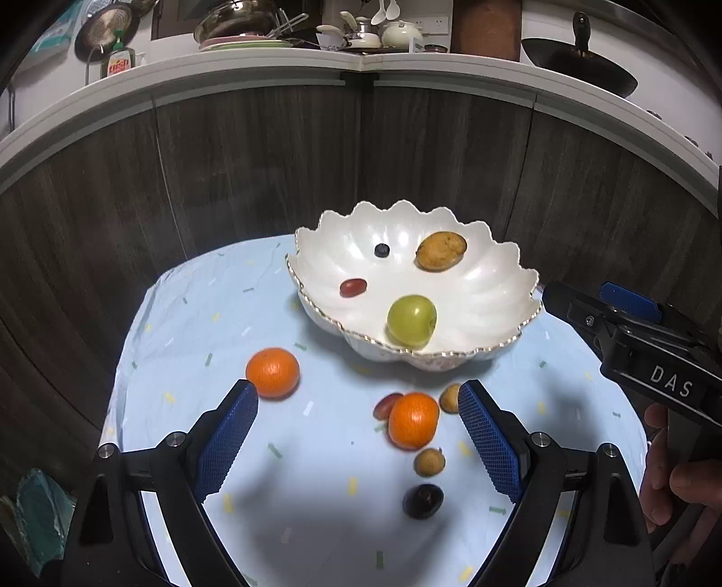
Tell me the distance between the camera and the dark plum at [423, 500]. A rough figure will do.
15 cm
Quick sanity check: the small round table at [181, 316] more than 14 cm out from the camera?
yes
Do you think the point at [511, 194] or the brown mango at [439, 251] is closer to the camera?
the brown mango at [439, 251]
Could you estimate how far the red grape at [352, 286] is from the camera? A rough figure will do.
32 cm
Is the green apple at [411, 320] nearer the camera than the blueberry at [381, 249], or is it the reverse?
the green apple
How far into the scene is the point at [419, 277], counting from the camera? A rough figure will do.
36 cm
